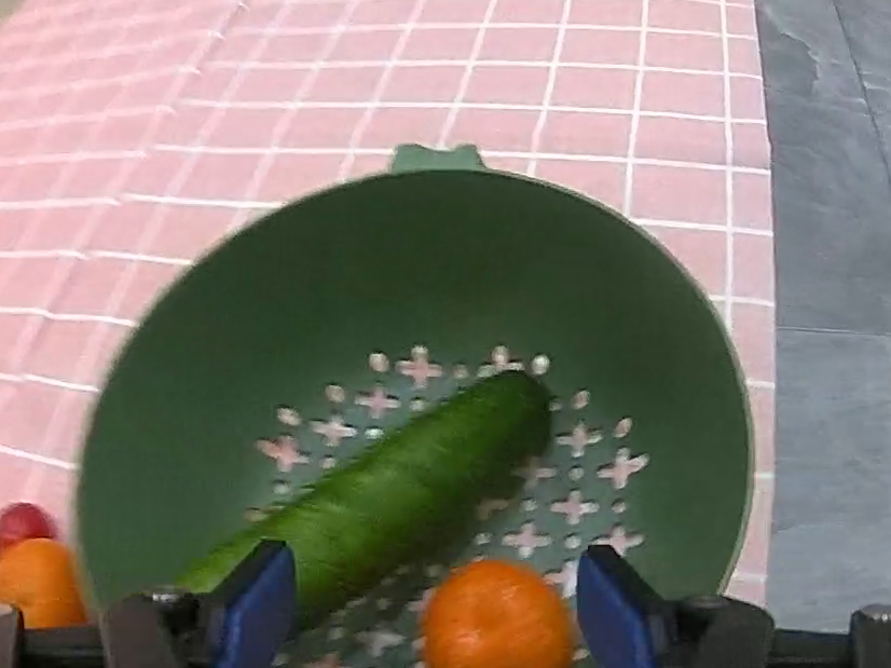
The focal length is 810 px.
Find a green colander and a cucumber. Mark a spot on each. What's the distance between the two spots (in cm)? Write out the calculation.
Green colander: pixel (419, 248), depth: about 29.0 cm
Cucumber: pixel (407, 494), depth: about 24.5 cm
Offset in the image plane: about 8.2 cm
Depth offset = 29.0 - 24.5 = 4.5 cm
Straight-line distance = sqrt(offset in the image plane^2 + depth offset^2) = sqrt(8.2^2 + 4.5^2) = 9.4 cm
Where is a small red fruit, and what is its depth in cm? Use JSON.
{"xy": [25, 523], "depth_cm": 29.3}
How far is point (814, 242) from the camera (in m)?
0.830
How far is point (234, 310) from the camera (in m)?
0.281
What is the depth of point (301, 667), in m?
0.267
